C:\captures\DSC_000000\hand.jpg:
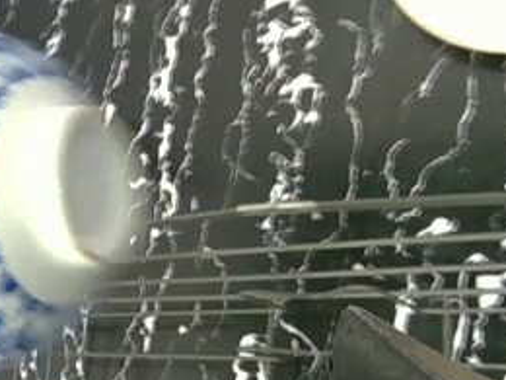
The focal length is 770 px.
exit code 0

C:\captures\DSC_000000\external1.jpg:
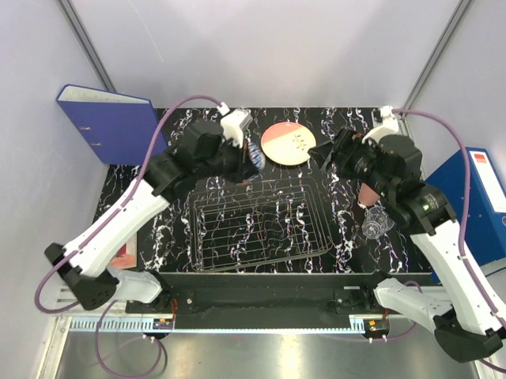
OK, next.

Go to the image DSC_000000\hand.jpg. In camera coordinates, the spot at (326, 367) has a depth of 48.5 centimeters.
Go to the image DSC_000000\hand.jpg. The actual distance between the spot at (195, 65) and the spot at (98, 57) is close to 11.5 centimeters.
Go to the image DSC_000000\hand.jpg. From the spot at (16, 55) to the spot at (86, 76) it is 47.9 centimeters.
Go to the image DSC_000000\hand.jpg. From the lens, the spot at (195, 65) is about 62.2 centimeters away.
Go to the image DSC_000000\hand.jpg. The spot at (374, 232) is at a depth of 50.0 centimeters.
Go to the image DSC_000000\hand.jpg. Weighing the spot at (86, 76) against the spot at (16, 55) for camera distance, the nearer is the spot at (16, 55).
